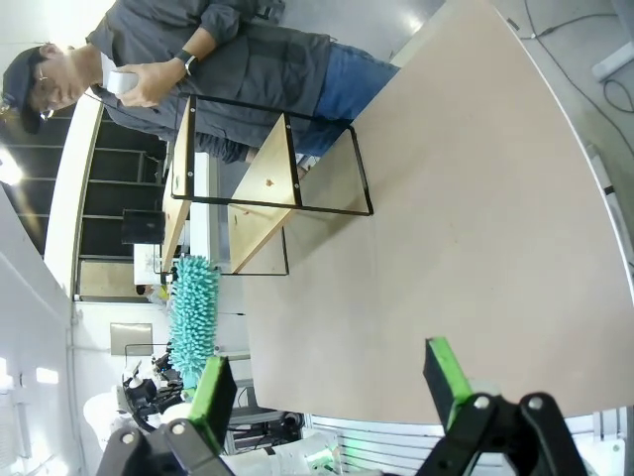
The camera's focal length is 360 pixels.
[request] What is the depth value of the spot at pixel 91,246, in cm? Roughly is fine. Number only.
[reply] 402
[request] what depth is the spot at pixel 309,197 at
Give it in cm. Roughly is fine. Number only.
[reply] 88
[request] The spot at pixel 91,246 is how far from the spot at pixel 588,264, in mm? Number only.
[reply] 4836
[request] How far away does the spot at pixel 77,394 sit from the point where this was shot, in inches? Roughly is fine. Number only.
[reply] 143
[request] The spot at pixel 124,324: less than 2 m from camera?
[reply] No.
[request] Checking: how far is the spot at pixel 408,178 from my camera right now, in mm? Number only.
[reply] 612
